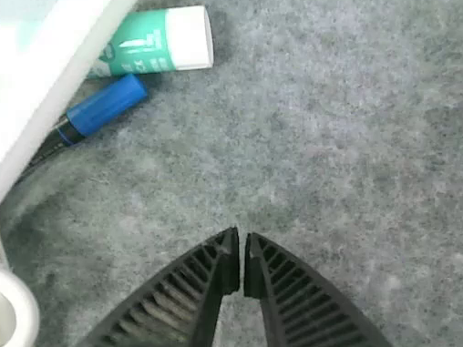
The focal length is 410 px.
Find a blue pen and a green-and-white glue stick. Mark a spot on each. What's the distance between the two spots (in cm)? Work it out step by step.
Blue pen: at (99, 109), depth ~ 15.4 cm
Green-and-white glue stick: at (154, 40), depth ~ 15.3 cm
Difference across the image ~ 3.3 cm
Depth difference = 15.4 - 15.3 = 0.1 cm
Straight-line distance = sqrt(difference across the image**2 + depth difference**2) = sqrt(3.3**2 + 0.1**2) = 3.3 cm
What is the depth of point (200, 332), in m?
0.097
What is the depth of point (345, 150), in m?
0.156
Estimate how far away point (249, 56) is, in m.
0.162
